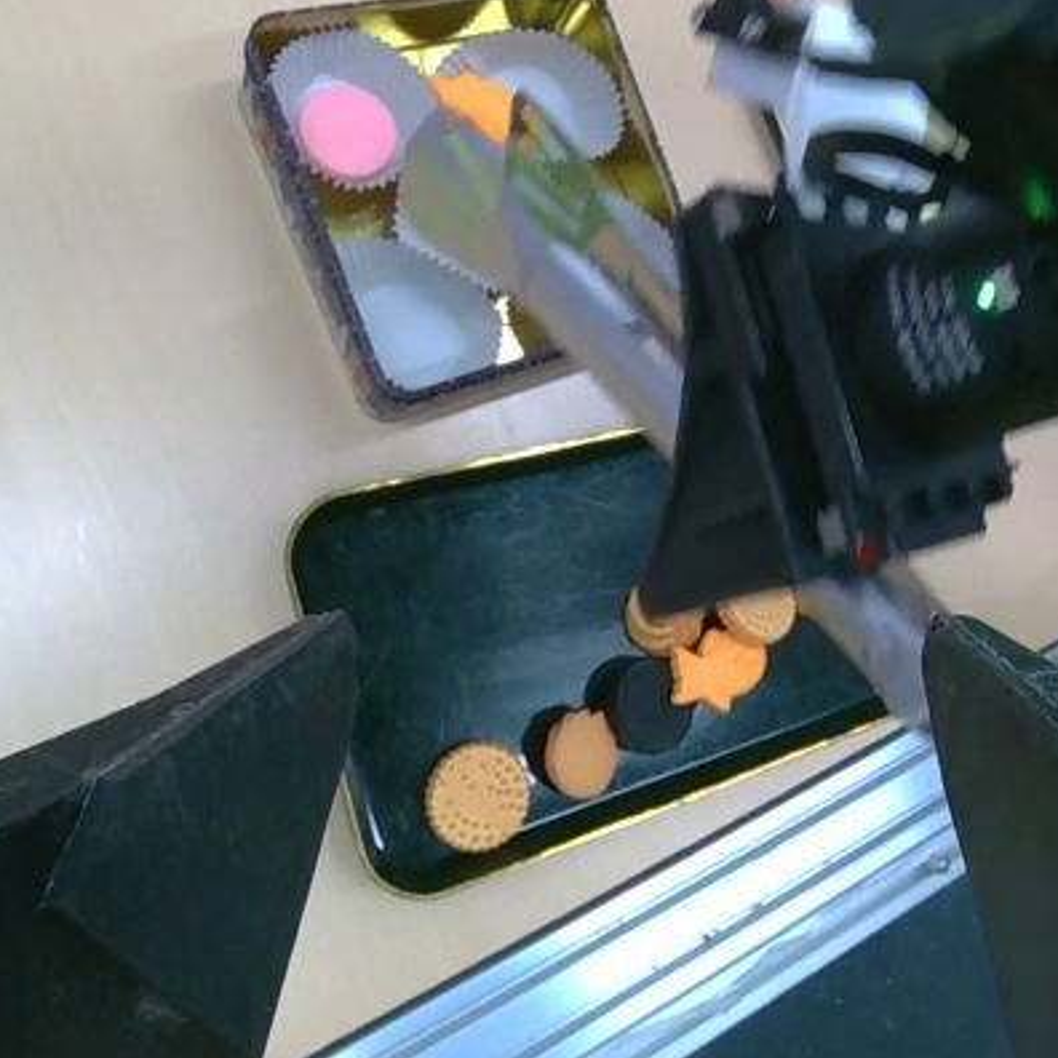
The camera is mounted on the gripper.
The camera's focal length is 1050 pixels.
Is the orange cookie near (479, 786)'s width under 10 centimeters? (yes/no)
yes

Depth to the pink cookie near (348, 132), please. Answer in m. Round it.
0.47 meters

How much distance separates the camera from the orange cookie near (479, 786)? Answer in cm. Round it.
47 centimeters

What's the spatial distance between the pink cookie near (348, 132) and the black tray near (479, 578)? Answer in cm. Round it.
21 centimeters

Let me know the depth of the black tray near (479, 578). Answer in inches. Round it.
19 inches

